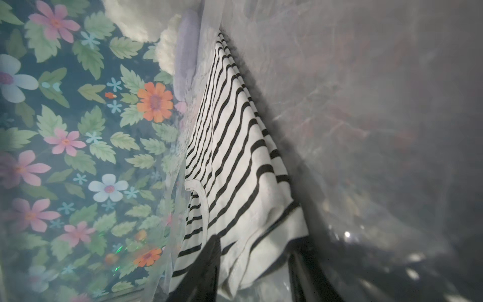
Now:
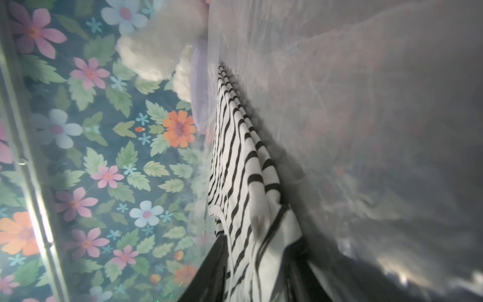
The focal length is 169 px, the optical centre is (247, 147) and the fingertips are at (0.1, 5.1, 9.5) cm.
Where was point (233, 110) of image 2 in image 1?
[231, 77]
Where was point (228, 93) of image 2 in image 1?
[226, 58]
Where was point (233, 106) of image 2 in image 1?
[231, 73]
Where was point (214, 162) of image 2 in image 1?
[197, 135]
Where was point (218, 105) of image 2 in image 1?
[211, 74]
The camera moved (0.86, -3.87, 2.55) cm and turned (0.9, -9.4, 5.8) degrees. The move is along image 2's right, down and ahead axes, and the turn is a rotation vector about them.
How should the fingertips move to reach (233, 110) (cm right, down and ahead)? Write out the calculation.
Match in image 1: (231, 77)
Lens distortion: small, but non-square pixels can throw off triangulation
Depth by eye: about 13.5 cm
Right of the camera: about -1.1 cm
Down from the camera: about -2.8 cm
Offset = (right, down, depth) - fingertips = (-1.1, -2.8, 13.5) - (0.1, 5.1, 9.5) = (-1.2, -7.9, 4.0) cm
Between the fingers? no
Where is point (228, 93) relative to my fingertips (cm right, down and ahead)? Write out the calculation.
Match in image 1: (226, 58)
Lens distortion: small, but non-square pixels can throw off triangulation
Depth by eye: about 15.9 cm
Right of the camera: about -1.8 cm
Down from the camera: about -4.8 cm
Offset = (right, down, depth) - fingertips = (-1.8, -4.8, 15.9) - (0.1, 5.1, 9.5) = (-1.9, -9.9, 6.4) cm
Between the fingers? no
